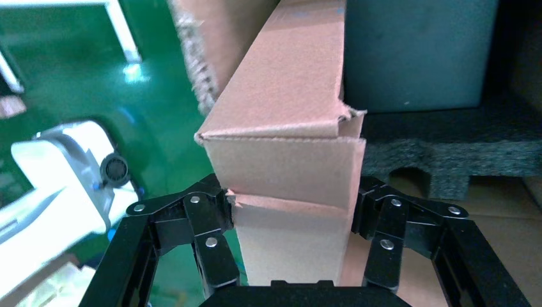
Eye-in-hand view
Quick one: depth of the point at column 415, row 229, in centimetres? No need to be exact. 12 centimetres
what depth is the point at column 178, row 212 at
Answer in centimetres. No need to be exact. 12 centimetres
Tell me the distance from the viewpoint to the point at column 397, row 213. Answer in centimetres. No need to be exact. 11 centimetres
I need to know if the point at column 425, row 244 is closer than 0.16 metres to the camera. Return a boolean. True
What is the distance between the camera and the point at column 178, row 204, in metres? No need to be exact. 0.12 metres
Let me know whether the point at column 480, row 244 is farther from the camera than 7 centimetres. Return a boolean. True
